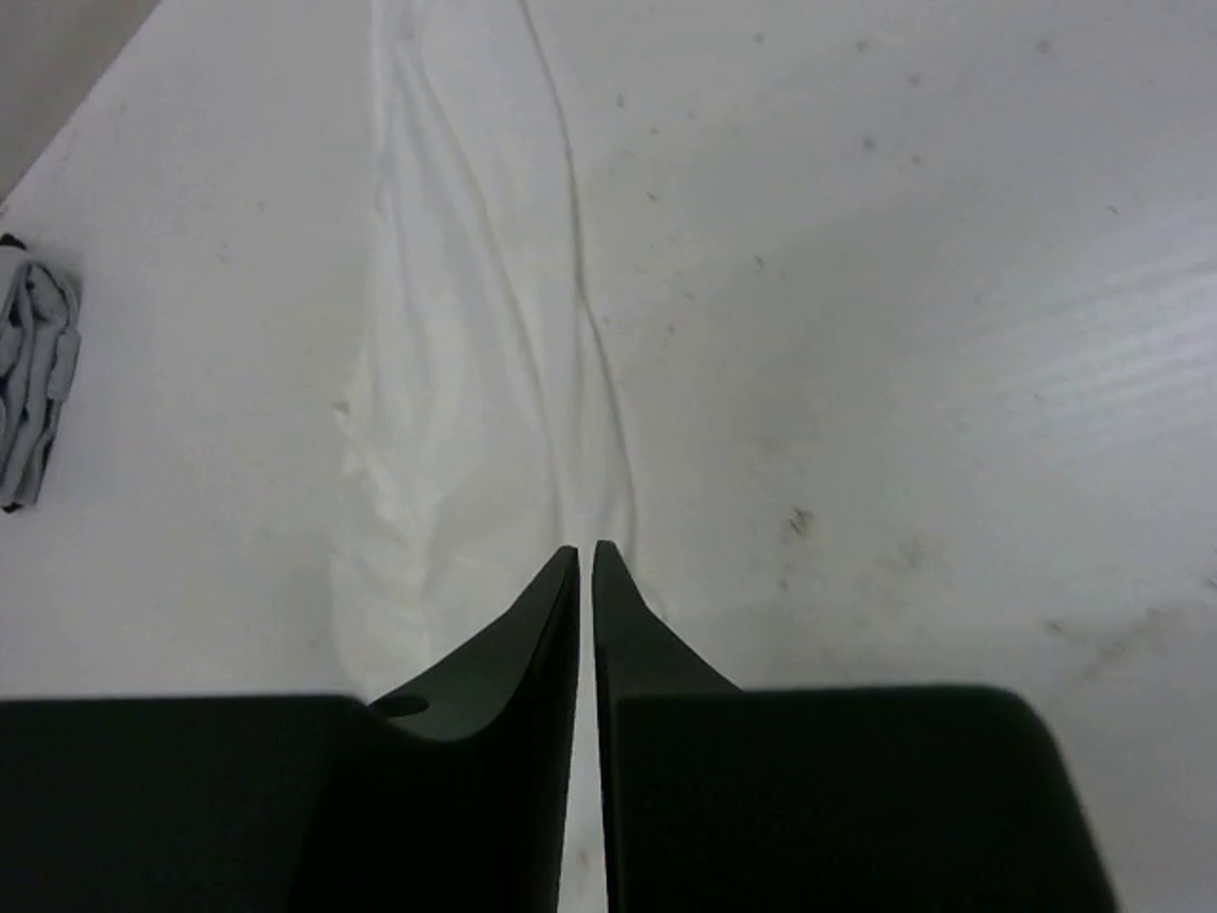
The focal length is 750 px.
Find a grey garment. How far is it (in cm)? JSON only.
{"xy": [40, 305], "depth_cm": 51.8}
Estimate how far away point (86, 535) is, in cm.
50.4
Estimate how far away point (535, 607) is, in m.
0.110
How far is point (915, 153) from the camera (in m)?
0.202
